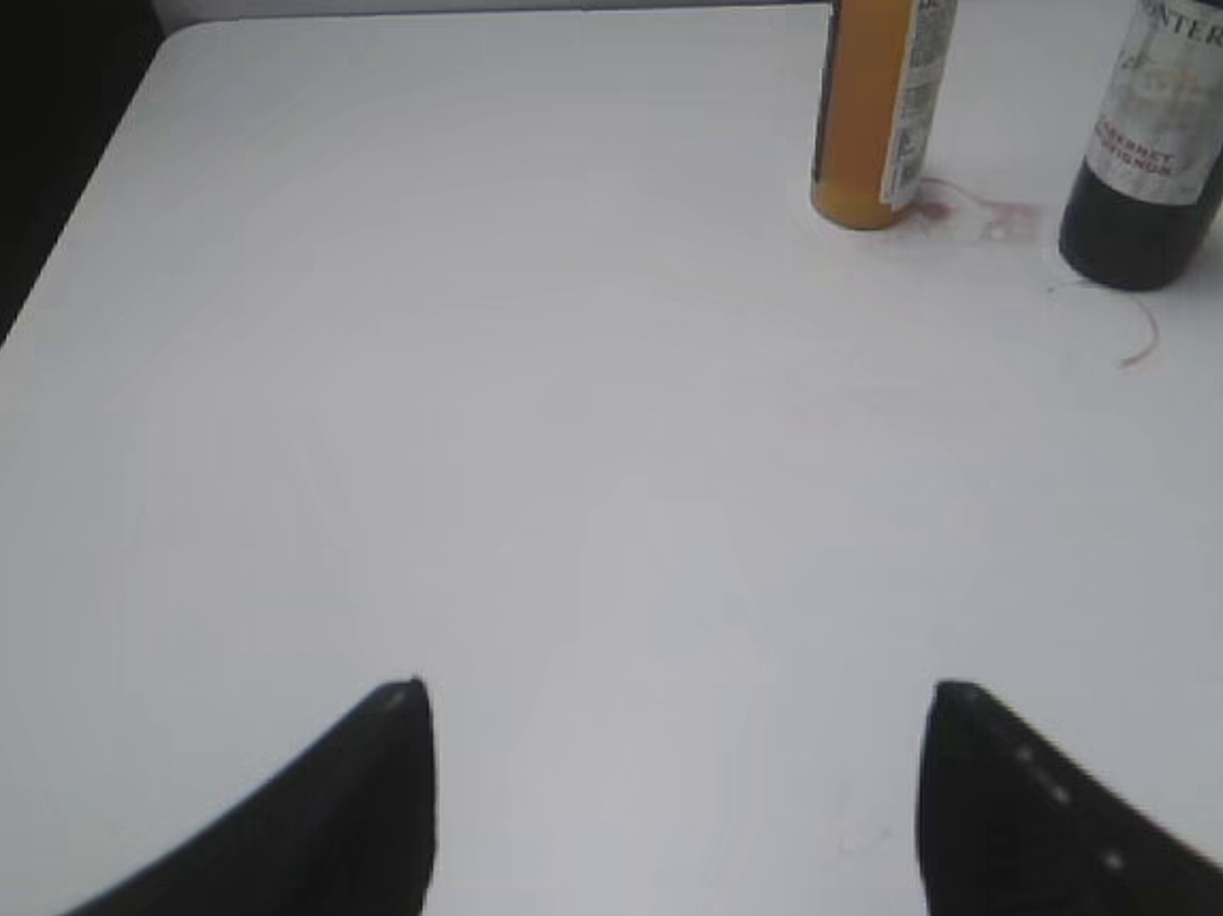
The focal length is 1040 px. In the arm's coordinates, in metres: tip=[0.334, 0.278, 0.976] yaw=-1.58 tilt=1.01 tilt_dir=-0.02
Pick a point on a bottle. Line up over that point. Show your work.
Bottle: pixel (1200, 65)
Going straight down, the gripper lands: below the image
Gap right in the image ~ 0.195 m
Gap up in the image ~ 0.309 m
Image right, in the arm's axes = (cos(yaw), sin(yaw)) = (cos(-1.58), sin(-1.58)) = (-0.009, -1.000)
Image up, in the arm's axes = (-sin(yaw), cos(yaw)) = (1.000, -0.009)
Move = gap right * image right + gap up * image up = 0.195 * (-0.009, -1.000) + 0.309 * (1.000, -0.009) = (0.307, -0.198) m
Goal = tip + move = (0.334, 0.278) + (0.307, -0.198) = (0.641, 0.080) m
Distance to move = sqrt(0.307**2 + (-0.198)**2) = 0.365 m
Lined up before the move (within 0.02 m)? 0.365 >= 0.02, so no
